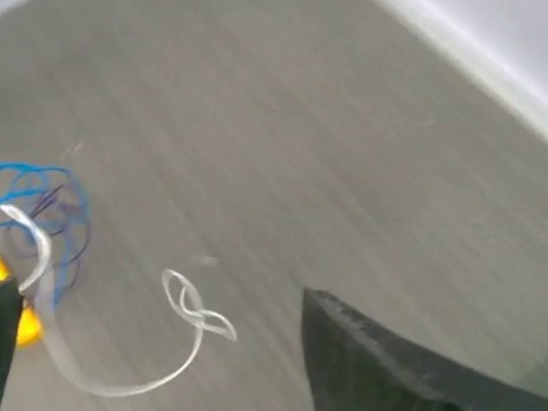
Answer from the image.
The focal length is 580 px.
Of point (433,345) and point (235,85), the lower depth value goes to point (433,345).
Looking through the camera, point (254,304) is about 49.5 cm away.
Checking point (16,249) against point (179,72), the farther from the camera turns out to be point (179,72).
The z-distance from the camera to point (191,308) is 49.1 cm.
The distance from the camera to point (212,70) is 62.7 cm.
